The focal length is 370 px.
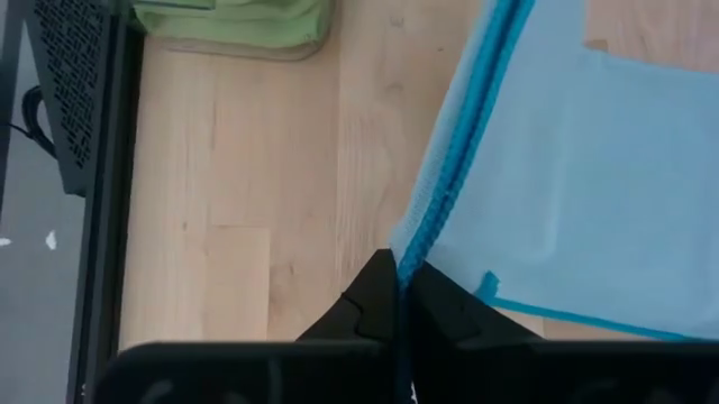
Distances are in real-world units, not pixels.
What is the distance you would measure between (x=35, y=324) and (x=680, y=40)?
0.507 meters

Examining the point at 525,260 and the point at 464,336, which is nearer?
the point at 464,336

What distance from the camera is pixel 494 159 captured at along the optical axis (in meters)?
0.245

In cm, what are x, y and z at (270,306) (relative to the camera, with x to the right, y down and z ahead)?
(-6.6, 7.2, 25.9)

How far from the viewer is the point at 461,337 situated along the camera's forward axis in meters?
0.059

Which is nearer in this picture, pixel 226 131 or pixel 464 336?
pixel 464 336

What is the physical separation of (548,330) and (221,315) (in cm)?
22.7

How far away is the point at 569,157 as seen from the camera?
0.244 meters

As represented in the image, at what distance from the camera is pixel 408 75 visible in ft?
0.863

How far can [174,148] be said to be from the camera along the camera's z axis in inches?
10.84

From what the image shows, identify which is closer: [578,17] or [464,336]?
[464,336]

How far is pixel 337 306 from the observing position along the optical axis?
70mm

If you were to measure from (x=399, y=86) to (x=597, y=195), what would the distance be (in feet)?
0.506

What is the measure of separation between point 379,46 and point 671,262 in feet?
0.808

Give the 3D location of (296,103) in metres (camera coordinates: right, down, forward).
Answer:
(-0.049, -0.076, 0.269)

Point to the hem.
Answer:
[415,249]

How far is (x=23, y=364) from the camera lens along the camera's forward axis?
0.889 ft

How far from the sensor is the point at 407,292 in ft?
0.284
